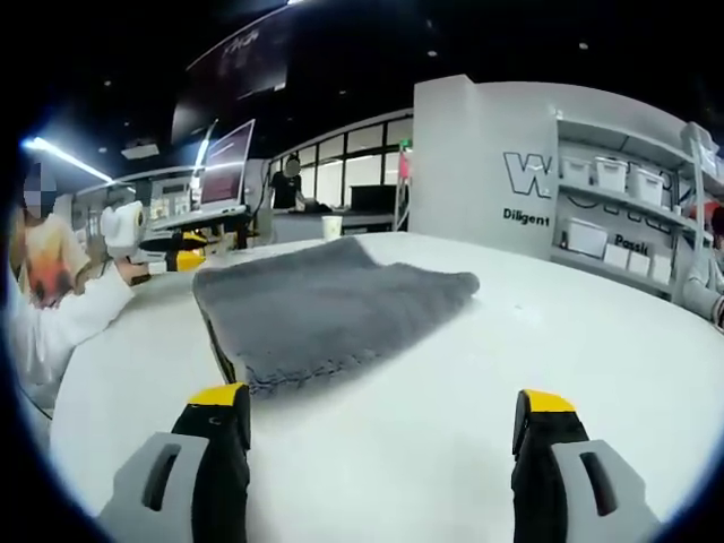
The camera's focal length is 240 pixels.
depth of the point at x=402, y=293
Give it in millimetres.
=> 301
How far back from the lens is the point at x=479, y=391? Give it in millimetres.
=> 164
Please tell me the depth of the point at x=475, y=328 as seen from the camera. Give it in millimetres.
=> 267
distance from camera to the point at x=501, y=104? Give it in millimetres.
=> 1822
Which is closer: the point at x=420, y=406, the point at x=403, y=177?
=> point at x=420, y=406
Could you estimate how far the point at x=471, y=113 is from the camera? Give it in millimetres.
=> 2054
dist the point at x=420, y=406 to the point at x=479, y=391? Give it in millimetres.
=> 52
